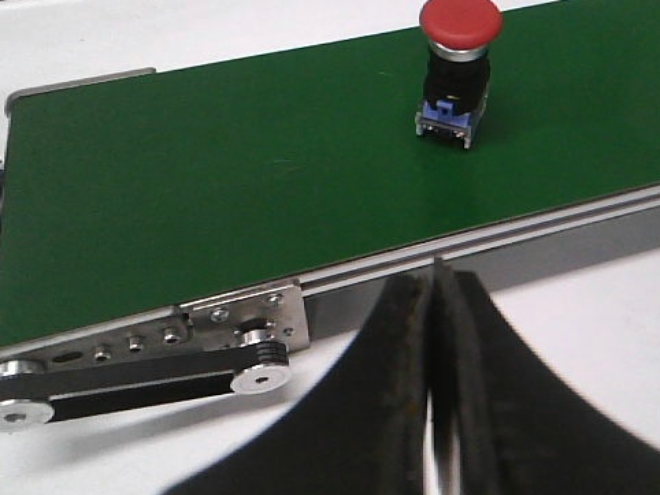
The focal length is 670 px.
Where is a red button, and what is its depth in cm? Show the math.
Location: (459, 19)
Opposite edges: (419, 20), (501, 20)
Span in pixels = 501 - 419 = 82 px
Physical span: about 3.5 cm
Depth = focal length * physical span / span in pixels = 670 * 3.5 / 82 = 28.6 cm
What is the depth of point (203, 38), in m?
0.499
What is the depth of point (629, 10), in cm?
42.5
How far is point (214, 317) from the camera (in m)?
0.301
